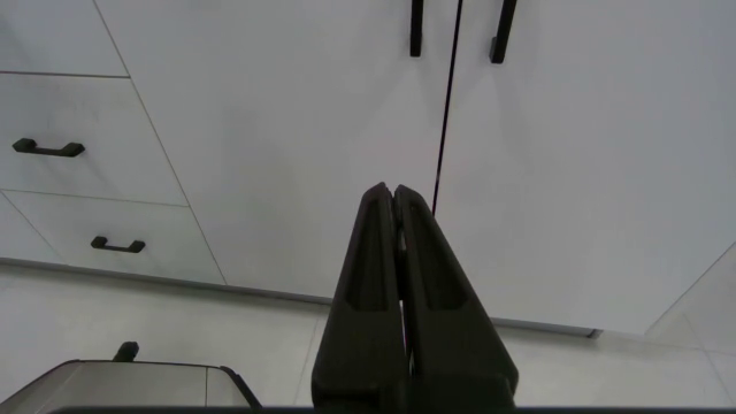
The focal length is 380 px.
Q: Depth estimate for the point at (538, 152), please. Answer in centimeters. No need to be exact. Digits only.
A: 41
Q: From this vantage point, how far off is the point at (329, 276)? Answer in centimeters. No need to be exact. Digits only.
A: 64
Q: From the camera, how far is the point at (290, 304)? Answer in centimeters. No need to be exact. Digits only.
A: 81
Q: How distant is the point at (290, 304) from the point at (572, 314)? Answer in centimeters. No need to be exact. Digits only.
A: 53
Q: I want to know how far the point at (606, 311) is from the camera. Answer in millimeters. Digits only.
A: 579
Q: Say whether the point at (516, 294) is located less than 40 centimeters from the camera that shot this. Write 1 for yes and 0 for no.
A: 0
